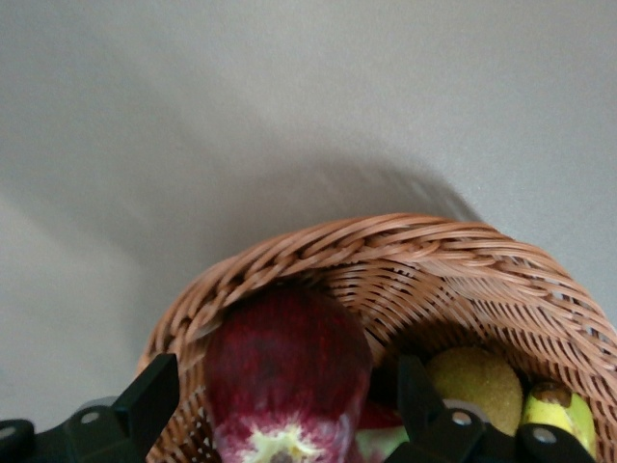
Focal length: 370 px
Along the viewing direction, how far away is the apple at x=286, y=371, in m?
Estimated at 0.131 metres.

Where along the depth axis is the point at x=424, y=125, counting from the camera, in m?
0.194 metres, roughly.

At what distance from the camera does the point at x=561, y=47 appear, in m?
It's 0.182 metres away.

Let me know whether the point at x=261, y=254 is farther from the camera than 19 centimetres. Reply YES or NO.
NO

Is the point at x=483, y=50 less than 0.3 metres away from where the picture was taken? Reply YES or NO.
YES

